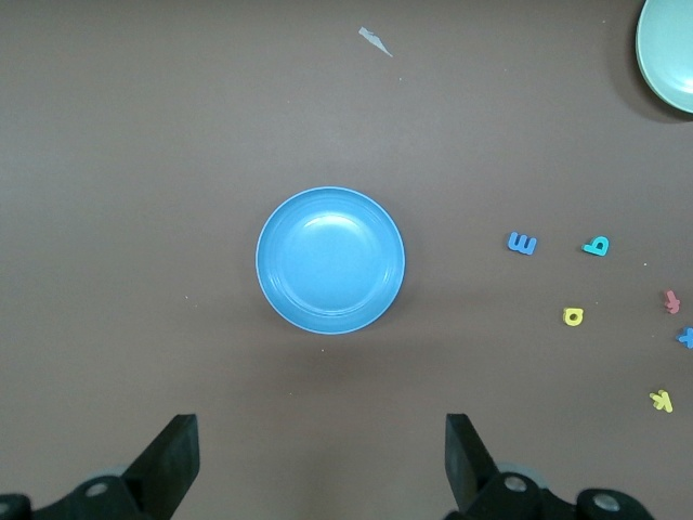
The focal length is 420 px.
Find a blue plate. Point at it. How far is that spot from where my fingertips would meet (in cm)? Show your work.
Where the fingertips would meet: pixel (323, 423), depth: about 16.4 cm
Blue plate: pixel (330, 261), depth: about 57.5 cm
Forward = object depth - fingertip depth = 57.5 - 16.4 = 41.1 cm
Right of the fingertips: about -1.6 cm
Down from the fingertips: about -6.7 cm
Total distance = sqrt(forward^2 + right^2 + down^2) = sqrt(41.1^2 + (-1.6)^2 + (-6.7)^2) = 41.7 cm
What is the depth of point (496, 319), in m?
0.590
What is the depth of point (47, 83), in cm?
55.4
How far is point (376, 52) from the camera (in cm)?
54.4
